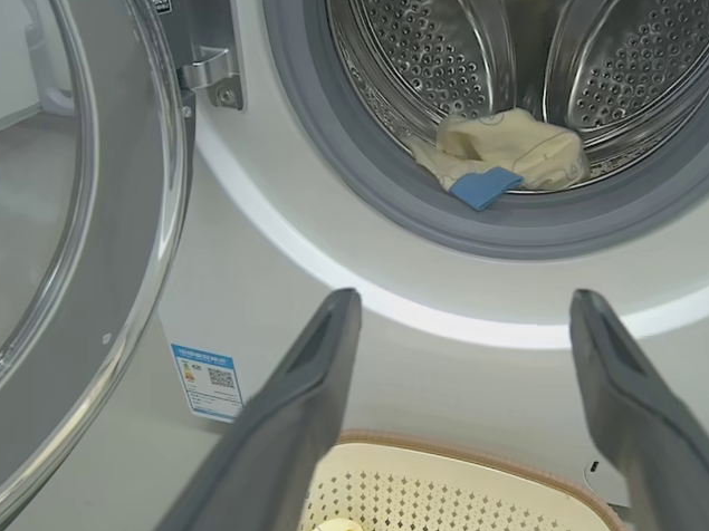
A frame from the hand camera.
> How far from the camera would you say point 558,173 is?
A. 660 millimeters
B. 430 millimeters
B. 430 millimeters
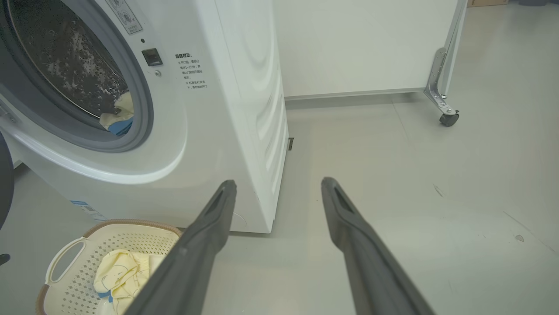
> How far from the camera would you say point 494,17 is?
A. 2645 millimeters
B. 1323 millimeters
B. 1323 millimeters
